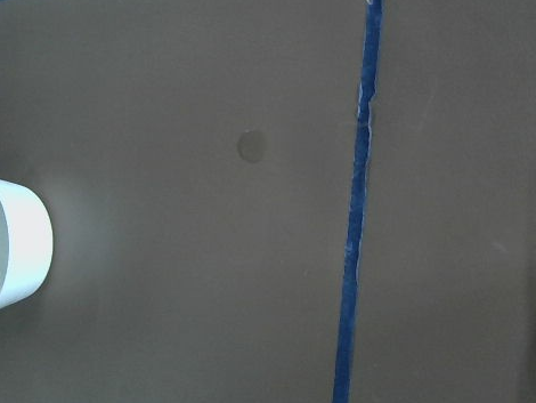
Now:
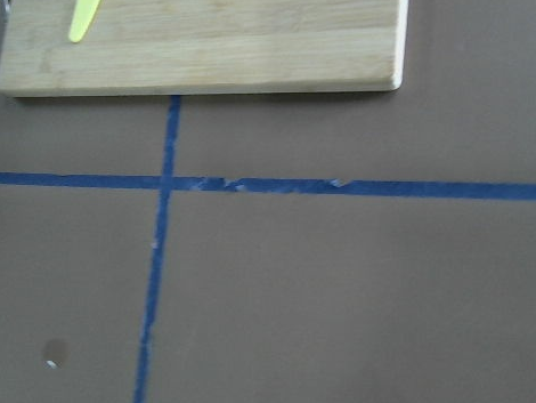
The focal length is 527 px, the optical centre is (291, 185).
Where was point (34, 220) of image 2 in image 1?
[215, 1]
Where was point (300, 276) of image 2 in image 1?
out of view
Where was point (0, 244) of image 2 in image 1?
[178, 36]
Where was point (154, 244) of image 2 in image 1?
[369, 0]
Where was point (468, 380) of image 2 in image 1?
out of view
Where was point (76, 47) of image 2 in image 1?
out of view
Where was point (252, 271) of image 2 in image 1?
[515, 9]
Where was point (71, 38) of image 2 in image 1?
out of view
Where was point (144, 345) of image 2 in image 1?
[362, 125]
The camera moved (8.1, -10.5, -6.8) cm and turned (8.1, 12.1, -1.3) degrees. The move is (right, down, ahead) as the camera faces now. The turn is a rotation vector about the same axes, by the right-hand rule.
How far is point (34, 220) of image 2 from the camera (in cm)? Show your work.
Same point in image 1: (215, 1)
Lens distortion: small
Without the rotation = (215, 1) rotated by (-8.1, -12.1, 1.3) degrees = (105, 71)
Disparity in y = 71 - 220 = -149 px
Pixels from centre = 71 - 185 = -114 px
Depth = (focal length · move down - pixels from centre · move ahead) / disparity = (527 · (-10.5) - (-114) · (-6.8)) / (-149) = (-5533.5 - 775.2) / (-149) = -6308.7 / (-149) = 42.3 cm
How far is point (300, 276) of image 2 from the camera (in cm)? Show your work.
Same point in image 1: out of view, so can't triangulate
Estimated depth ≈ 34.8 cm
